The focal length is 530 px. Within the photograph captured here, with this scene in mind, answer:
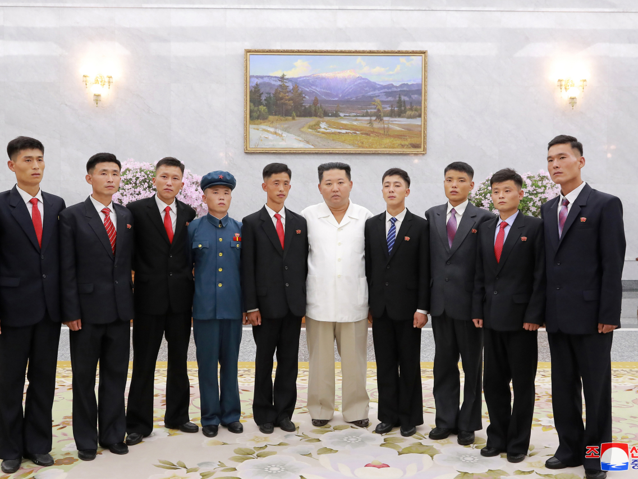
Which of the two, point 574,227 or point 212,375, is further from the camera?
point 212,375

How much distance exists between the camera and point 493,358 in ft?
10.0

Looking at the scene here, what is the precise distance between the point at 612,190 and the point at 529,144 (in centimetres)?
172

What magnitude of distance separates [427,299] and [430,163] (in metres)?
6.34

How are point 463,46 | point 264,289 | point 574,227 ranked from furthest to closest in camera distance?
point 463,46 > point 264,289 > point 574,227

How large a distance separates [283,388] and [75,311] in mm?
1398

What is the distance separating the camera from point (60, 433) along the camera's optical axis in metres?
3.41

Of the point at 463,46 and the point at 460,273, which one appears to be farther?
the point at 463,46

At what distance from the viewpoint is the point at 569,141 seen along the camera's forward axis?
9.22 ft

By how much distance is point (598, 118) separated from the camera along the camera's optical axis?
9.30 metres

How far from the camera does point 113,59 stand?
9143 millimetres

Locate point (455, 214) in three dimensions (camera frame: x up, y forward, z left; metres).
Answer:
(0.16, 3.37, -0.88)

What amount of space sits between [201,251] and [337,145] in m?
6.24

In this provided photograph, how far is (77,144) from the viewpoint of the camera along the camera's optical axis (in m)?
9.17

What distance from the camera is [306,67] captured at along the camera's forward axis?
363 inches

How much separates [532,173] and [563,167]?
22.6 ft

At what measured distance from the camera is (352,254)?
350 centimetres

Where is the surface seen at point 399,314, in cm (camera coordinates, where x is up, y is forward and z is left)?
(-48, 334, -51)

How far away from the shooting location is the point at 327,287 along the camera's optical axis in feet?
11.4

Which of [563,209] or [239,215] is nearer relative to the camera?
[563,209]

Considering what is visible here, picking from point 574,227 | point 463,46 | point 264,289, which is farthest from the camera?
point 463,46

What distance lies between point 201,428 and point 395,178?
6.89ft

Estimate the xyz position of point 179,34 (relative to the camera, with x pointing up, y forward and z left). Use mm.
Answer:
(3548, 9141, 2418)
